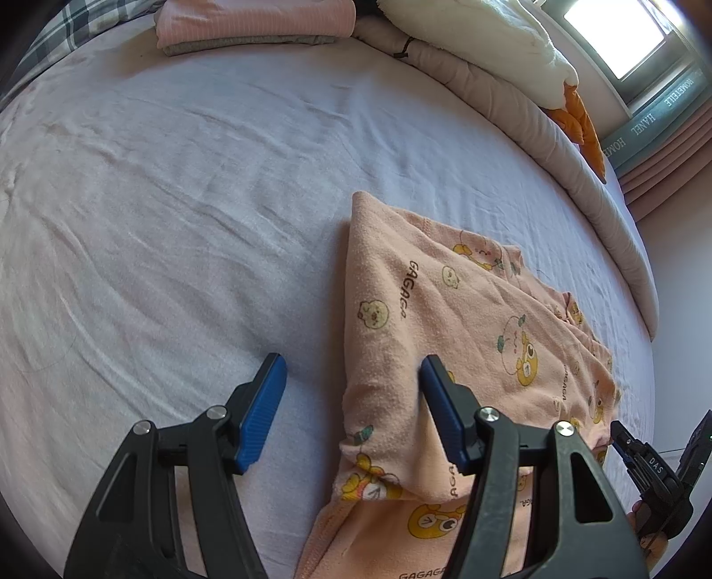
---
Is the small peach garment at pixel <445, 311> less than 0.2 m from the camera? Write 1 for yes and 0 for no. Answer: 1
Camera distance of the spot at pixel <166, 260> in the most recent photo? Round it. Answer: 0.10 m
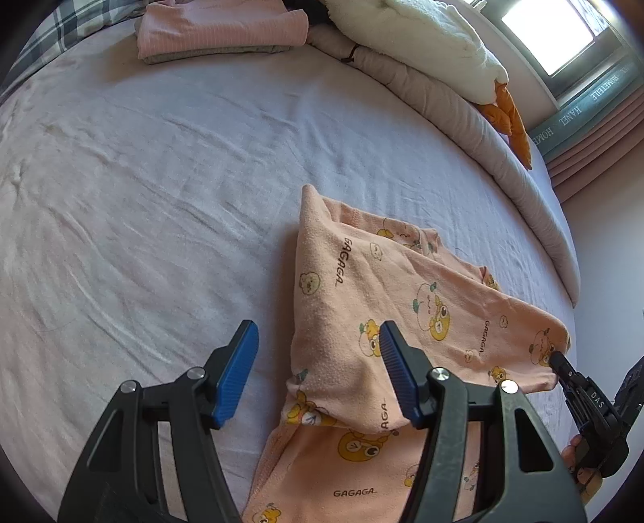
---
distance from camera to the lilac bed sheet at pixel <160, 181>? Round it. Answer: 0.14 m
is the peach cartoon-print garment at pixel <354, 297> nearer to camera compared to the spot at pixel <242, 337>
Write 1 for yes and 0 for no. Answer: 0
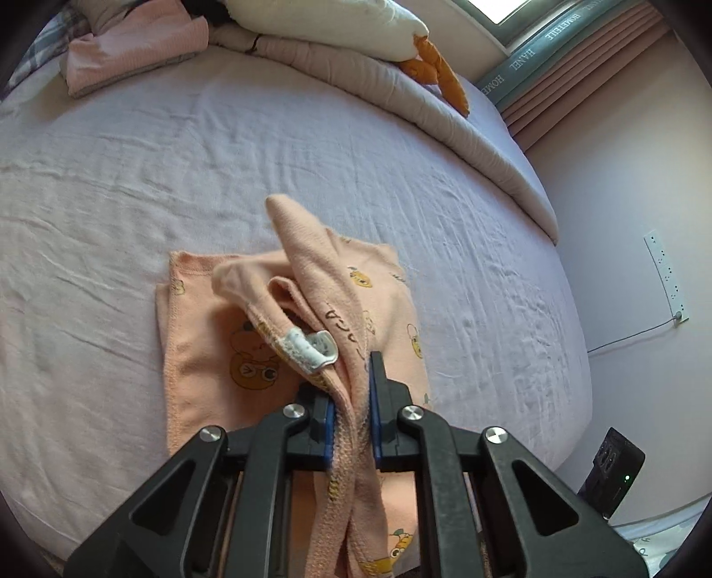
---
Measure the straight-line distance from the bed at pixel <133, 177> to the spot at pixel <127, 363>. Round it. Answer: 0.17 m
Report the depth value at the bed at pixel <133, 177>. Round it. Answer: 0.17 m
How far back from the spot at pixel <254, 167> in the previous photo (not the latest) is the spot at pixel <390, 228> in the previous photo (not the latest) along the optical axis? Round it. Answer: 0.03 m
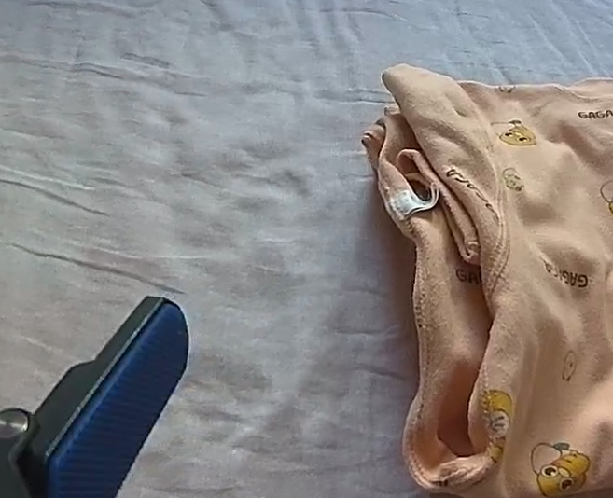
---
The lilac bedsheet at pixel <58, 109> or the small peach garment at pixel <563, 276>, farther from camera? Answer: The lilac bedsheet
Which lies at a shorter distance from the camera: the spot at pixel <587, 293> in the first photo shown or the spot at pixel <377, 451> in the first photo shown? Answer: The spot at pixel <377, 451> in the first photo shown
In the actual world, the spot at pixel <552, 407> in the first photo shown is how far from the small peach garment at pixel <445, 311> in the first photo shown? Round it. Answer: 0.13 m
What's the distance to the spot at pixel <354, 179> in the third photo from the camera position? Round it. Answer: 0.33 m
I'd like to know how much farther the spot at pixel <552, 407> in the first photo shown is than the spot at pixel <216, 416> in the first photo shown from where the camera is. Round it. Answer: 0.08 m
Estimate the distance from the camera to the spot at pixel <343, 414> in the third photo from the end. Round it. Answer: 0.11 m
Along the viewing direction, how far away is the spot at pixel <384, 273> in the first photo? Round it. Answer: 0.12 m
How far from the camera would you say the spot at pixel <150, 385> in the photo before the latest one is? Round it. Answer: 0.13 m
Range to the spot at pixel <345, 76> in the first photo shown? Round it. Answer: 0.23 m
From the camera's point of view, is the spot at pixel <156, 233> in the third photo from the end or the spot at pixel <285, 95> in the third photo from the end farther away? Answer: The spot at pixel <285, 95> in the third photo from the end
